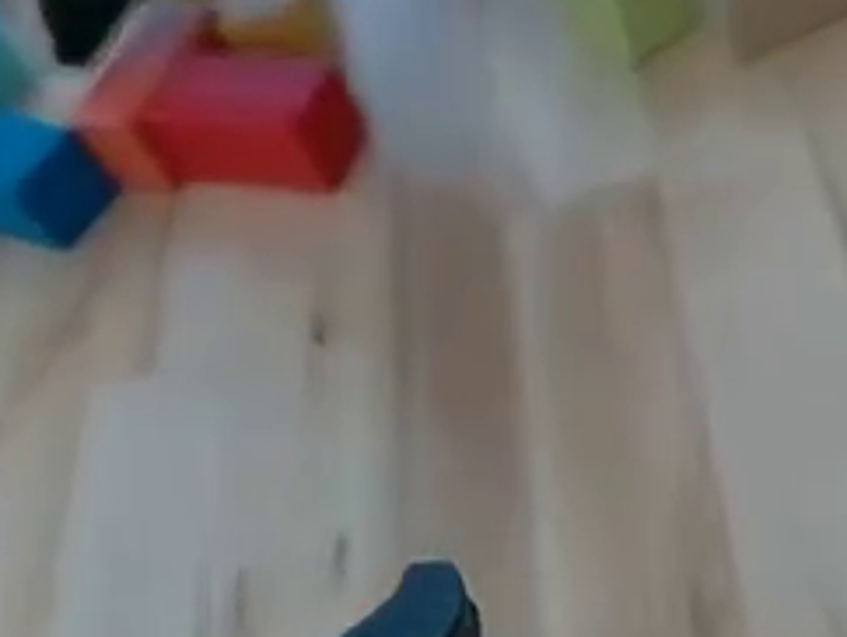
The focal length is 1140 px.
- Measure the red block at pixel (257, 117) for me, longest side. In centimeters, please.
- 6.9 cm
